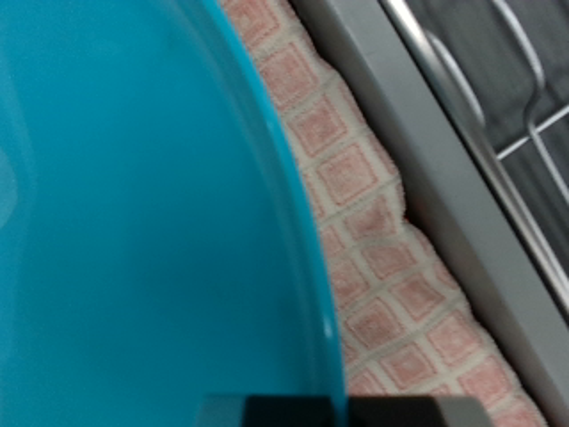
[request] what is distance of the point at 518,346 to the camera
(in m) Digits only.
[reply] 0.21
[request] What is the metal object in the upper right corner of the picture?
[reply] A wire rack
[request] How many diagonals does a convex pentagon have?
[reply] A convex pentagon has five diagonals.
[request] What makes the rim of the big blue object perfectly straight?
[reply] It isn't straight; the rim is curved.
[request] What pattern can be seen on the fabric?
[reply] It has a grid of pink squares separated by pale lines.
